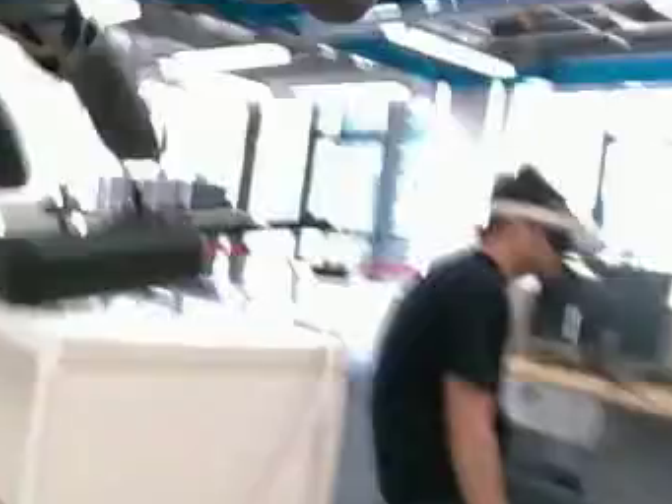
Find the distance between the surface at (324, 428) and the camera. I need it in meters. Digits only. 0.500
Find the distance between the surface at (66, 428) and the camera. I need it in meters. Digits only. 0.391
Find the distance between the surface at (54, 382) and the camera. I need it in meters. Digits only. 0.386
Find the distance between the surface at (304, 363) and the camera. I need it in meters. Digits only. 0.489
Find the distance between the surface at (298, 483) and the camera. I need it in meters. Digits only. 0.489
